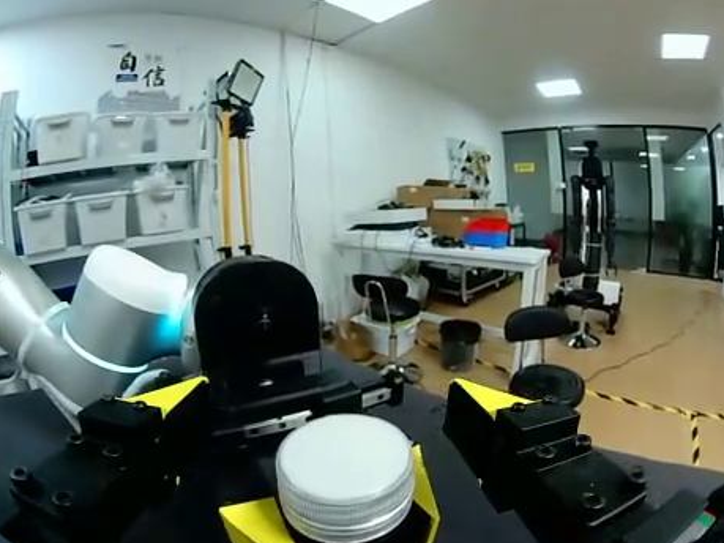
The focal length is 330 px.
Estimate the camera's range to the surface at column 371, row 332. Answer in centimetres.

211.3

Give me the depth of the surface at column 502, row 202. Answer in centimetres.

467.6

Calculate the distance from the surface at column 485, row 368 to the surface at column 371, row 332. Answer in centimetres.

76.5

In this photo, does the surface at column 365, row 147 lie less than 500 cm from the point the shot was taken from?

yes

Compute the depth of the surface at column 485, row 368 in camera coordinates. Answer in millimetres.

1896

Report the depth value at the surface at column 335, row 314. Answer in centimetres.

271.3

